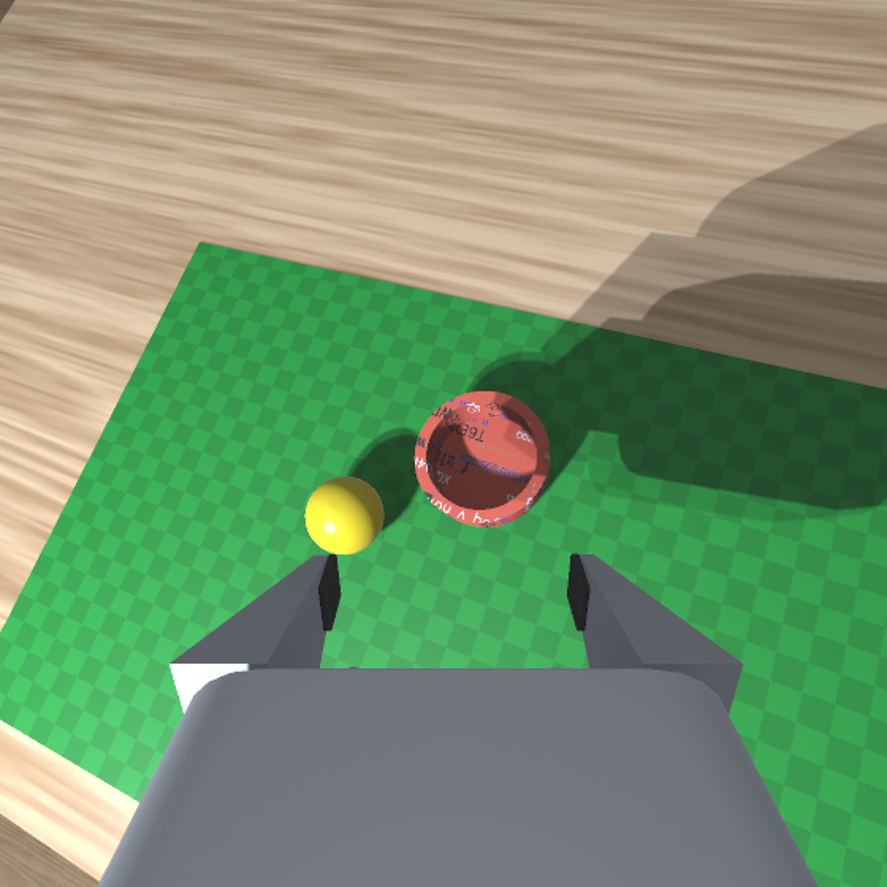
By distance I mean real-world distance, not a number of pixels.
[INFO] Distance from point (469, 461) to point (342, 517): 5.5cm
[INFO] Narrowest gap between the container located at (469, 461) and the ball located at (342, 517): 1.8cm
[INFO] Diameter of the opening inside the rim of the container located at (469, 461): 4.2cm
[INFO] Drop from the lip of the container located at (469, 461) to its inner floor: 1.6cm
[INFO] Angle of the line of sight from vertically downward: 21 degrees
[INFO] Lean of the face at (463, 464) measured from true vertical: 90 degrees
